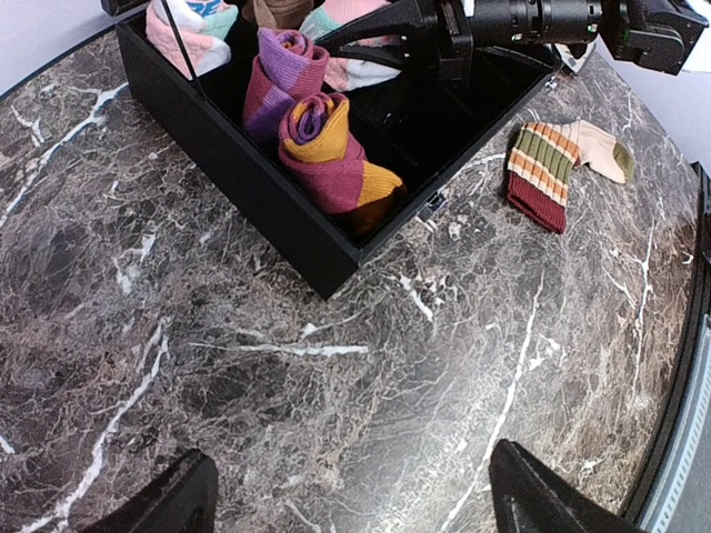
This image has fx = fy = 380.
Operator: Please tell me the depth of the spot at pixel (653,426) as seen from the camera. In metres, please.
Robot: Maybe 0.305 m.
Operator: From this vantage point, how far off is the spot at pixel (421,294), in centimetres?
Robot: 27.6 cm or so.
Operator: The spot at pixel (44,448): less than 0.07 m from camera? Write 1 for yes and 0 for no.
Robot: 0
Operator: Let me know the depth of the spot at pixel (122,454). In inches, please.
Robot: Its depth is about 7.4 in.
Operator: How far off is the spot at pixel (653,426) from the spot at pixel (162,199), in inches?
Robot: Roughly 20.9 in.
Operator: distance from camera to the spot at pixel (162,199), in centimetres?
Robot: 24.6 cm from the camera.
